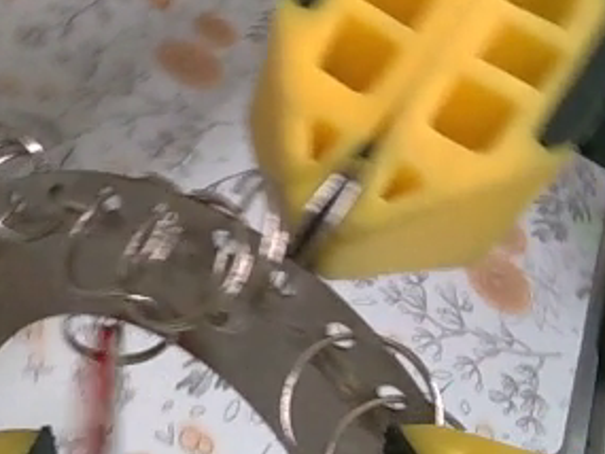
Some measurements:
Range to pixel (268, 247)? 126 millimeters
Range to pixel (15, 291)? 135 millimeters
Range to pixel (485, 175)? 123 millimeters
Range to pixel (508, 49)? 131 millimeters
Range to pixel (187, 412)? 319 millimeters
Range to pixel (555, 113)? 126 millimeters
